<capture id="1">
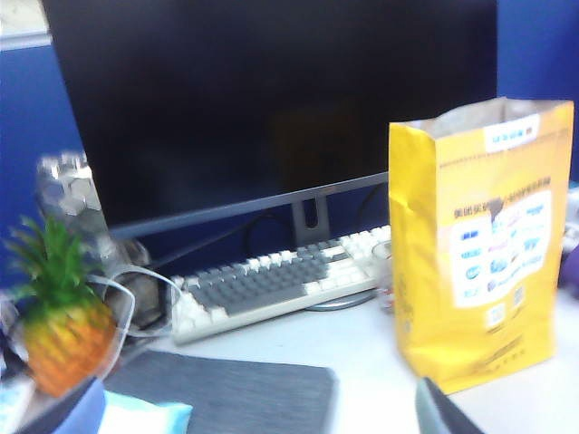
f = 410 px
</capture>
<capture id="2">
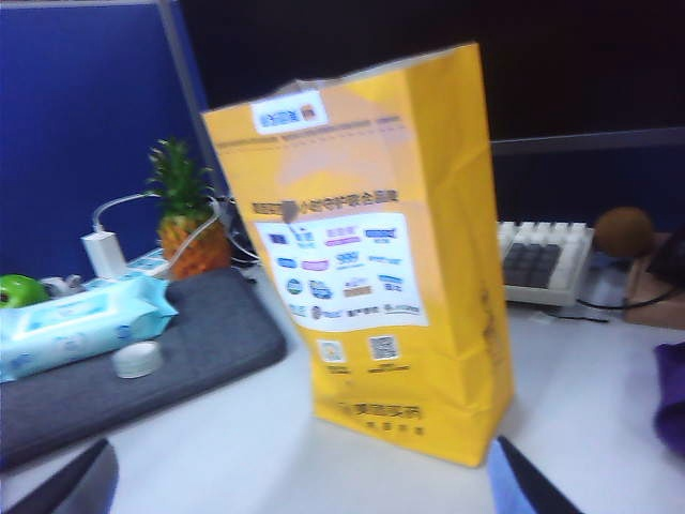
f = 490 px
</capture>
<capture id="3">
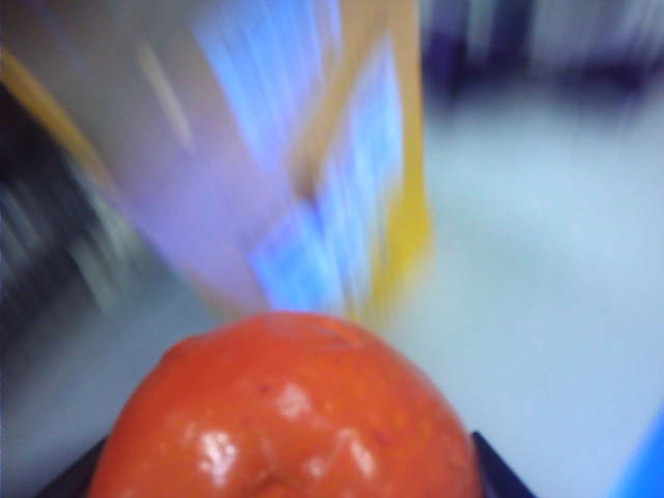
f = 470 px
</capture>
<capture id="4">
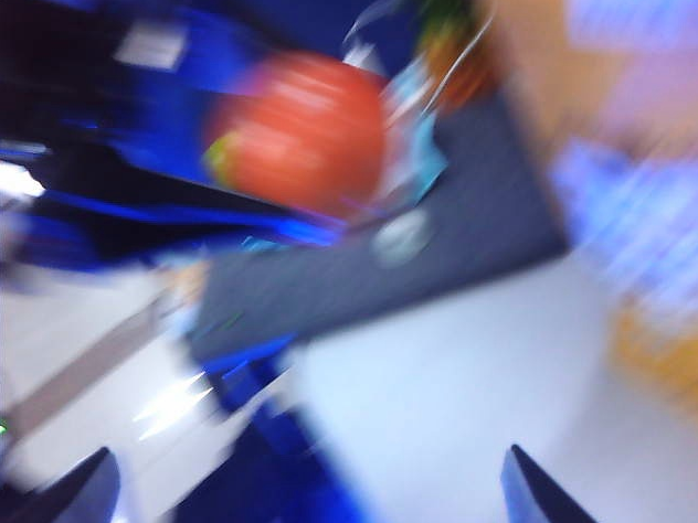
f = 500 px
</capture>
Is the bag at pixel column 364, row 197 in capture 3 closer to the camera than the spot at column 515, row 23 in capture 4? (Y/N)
N
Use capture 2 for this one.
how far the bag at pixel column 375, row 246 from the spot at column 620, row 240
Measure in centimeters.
39.2
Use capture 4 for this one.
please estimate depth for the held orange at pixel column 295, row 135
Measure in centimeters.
17.6
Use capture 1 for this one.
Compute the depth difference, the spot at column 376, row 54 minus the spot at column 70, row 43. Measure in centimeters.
10.6
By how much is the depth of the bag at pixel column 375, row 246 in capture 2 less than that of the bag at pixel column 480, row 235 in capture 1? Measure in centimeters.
5.6
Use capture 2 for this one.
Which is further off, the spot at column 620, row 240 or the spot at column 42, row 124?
spot at column 42, row 124
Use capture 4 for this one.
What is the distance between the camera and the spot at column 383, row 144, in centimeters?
18.3
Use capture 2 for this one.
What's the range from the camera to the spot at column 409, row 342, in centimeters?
33.5
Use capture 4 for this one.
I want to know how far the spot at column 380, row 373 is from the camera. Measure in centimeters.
45.1
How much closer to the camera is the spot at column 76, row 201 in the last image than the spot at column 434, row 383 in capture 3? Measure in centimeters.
20.4
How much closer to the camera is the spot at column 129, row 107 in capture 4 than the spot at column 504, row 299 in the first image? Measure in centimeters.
20.6
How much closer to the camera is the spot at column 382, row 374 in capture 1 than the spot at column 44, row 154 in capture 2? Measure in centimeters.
29.8
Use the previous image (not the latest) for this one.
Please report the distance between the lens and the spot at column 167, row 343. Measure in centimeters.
44.5
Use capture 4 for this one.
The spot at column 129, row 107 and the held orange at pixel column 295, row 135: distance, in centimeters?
6.9
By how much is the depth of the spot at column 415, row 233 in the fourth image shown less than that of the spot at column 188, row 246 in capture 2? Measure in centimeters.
24.3
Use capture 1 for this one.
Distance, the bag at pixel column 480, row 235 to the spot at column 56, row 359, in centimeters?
48.2
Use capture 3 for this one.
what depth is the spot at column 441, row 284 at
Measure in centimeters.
40.2
